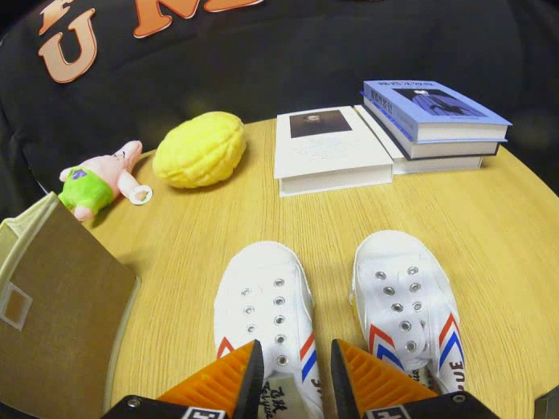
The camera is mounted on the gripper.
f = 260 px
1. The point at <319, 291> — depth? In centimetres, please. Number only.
24.8
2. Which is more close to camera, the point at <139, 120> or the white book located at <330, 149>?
white book located at <330, 149>
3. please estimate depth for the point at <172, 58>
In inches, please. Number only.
22.3
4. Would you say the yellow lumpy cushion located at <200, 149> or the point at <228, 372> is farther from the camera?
yellow lumpy cushion located at <200, 149>
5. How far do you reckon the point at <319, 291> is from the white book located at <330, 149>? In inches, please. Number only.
9.9
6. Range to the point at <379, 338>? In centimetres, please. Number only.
15.0
